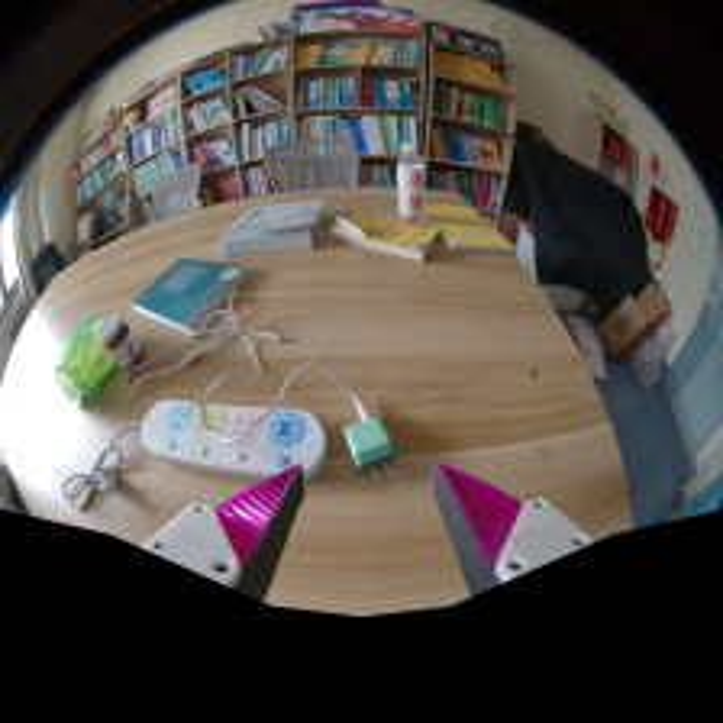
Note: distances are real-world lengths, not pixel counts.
How much distance lies between point (488, 521) and point (350, 501), point to point? Round it. 8 inches.
What distance separates point (182, 172) from the camera? Round it. 52 inches.
Compute the depth of point (488, 521) in camera coordinates. Round it. 3 inches.
Depth reading at point (363, 253)? Round it. 22 inches.
distance point (363, 253) and point (495, 563)
Round it. 22 inches.
Could you estimate how much farther point (217, 253) is from the camera than point (350, 501)? Round it. 13 inches.
What's the z-distance of point (547, 472) from the camera? Round it. 10 inches.
Estimate the distance that separates point (547, 472) and point (217, 253). Round it. 30 inches.
